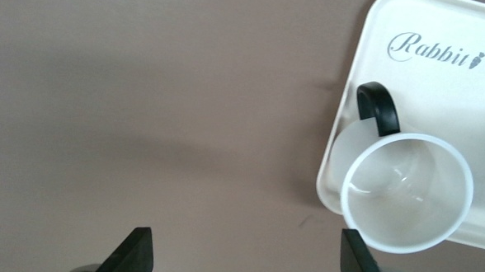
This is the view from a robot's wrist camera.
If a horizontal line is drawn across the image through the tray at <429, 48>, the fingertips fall below it.
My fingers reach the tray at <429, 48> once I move 0.16 m right, 0.12 m up and 0.14 m forward.
